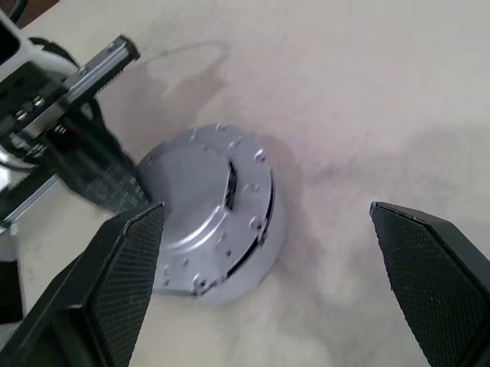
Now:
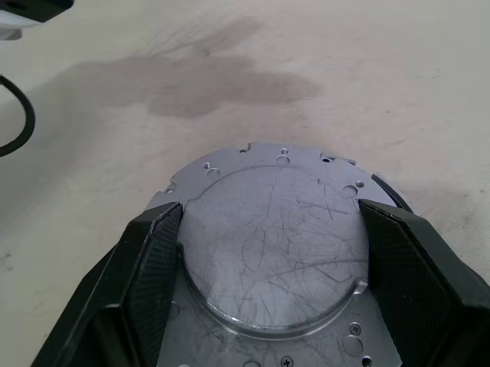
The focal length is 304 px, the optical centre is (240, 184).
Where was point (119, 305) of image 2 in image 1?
on the gripper
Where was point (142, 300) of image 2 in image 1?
on the gripper
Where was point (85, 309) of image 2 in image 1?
on the gripper
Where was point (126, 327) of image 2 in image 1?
on the gripper
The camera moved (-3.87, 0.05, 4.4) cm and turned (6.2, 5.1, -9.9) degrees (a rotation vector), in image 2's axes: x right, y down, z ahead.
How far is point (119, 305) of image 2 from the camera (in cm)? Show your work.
In image 1: it moves with the camera, so can't triangulate
Depth ≈ 5.7 cm
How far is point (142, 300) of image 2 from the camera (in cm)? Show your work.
In image 1: it moves with the camera, so can't triangulate
Depth ≈ 6.4 cm
